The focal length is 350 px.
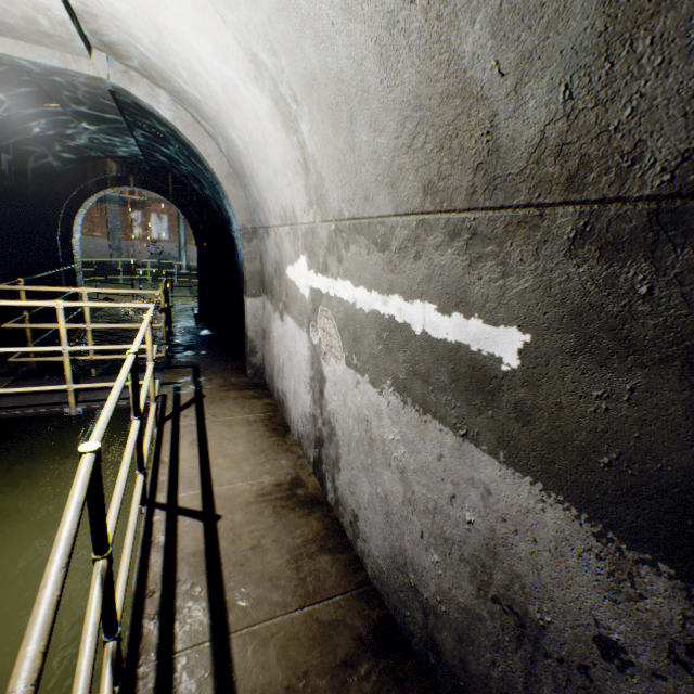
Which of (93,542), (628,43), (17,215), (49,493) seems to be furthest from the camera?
(17,215)

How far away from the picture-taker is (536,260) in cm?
109

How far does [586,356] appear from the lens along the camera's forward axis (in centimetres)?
100

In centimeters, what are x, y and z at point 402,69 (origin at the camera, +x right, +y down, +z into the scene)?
(21, -102, 127)

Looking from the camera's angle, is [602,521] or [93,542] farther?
[93,542]

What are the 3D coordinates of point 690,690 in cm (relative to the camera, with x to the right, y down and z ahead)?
(87, 87, 88)

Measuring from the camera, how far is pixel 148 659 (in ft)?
5.71

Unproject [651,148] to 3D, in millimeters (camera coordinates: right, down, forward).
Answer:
(681, -445, 776)

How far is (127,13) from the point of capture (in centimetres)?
279

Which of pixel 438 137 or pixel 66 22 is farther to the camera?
pixel 66 22

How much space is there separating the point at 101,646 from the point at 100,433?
2399mm

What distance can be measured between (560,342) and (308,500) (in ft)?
8.17

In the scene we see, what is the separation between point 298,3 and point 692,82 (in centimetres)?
158

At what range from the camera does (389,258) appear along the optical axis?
5.89 feet

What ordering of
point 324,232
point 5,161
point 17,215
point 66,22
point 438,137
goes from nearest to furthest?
point 438,137 → point 324,232 → point 66,22 → point 5,161 → point 17,215

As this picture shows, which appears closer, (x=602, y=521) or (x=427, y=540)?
(x=602, y=521)

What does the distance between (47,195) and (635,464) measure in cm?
1260

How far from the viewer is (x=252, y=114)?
280 centimetres

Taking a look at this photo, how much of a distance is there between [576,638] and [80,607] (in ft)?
12.0

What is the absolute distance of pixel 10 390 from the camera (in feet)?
12.4

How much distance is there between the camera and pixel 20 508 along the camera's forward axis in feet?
12.5

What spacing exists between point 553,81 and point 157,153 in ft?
30.4

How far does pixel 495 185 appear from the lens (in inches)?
45.2
